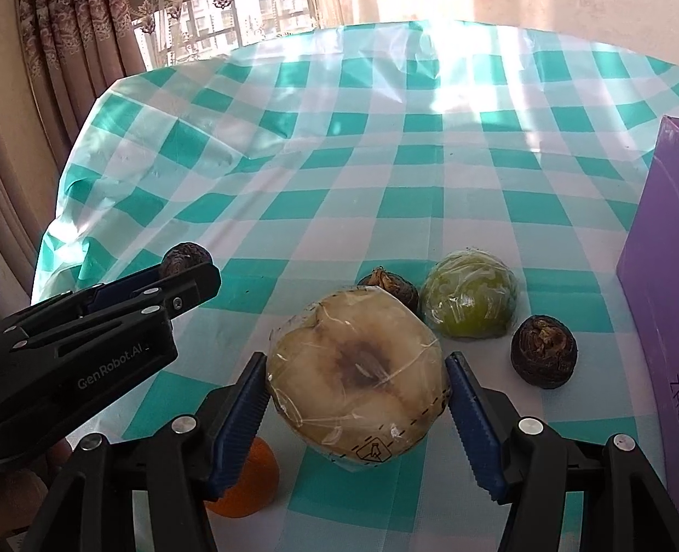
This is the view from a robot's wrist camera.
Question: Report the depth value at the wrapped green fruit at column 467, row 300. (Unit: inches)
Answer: 6.3 in

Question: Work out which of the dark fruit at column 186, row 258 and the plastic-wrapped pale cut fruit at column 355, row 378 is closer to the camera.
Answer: the plastic-wrapped pale cut fruit

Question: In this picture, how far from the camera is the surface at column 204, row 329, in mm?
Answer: 216 mm

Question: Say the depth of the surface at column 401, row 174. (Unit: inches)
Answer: 13.3 in

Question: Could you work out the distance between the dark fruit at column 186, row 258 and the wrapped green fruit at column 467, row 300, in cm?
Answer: 14.9 cm

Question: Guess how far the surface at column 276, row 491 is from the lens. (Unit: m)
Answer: 0.129 m

